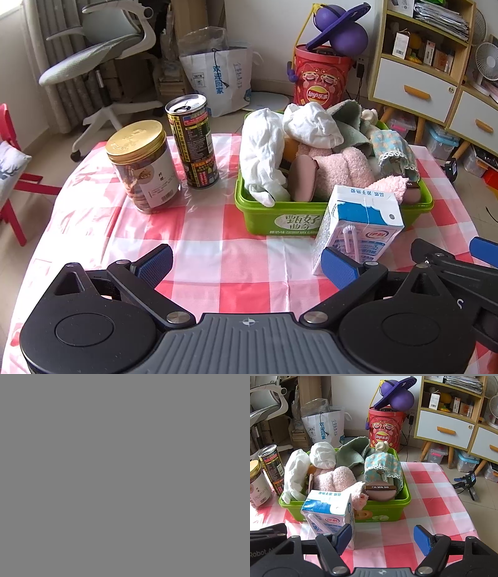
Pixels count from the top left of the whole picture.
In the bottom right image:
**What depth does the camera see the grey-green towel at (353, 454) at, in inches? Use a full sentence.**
Along the camera's viewing axis, the grey-green towel at (353, 454) is 12.5 inches out.

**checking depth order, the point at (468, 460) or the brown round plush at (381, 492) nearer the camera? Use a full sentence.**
In the comparison between the point at (468, 460) and the brown round plush at (381, 492), the closer to the camera is the brown round plush at (381, 492).

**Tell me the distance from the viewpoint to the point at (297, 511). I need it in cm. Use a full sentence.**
The point at (297, 511) lies at roughly 24.7 centimetres from the camera.

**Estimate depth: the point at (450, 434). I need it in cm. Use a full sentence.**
Along the camera's viewing axis, the point at (450, 434) is 81.1 centimetres out.

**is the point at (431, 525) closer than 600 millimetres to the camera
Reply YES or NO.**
YES

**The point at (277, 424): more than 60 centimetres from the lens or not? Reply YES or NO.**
YES

